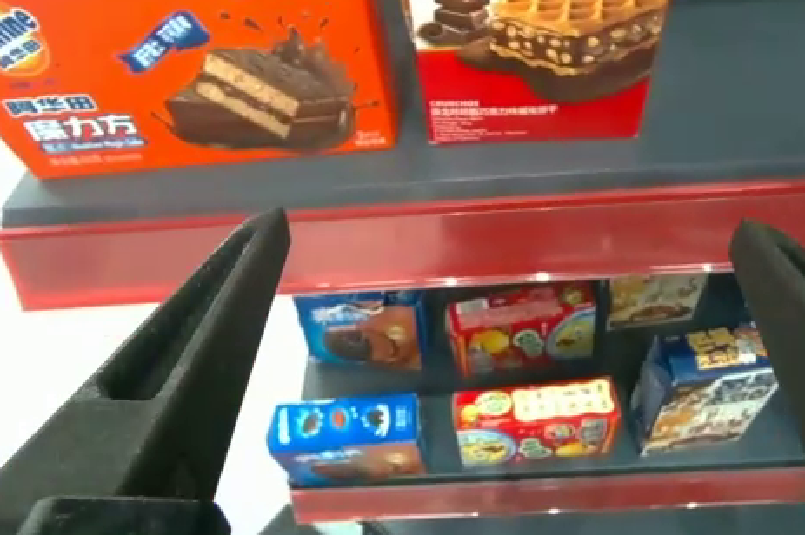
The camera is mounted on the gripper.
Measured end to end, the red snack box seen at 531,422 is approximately 14.1 centimeters.
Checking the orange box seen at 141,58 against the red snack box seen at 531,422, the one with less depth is the orange box.
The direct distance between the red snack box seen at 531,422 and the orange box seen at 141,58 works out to 40.5 centimeters.
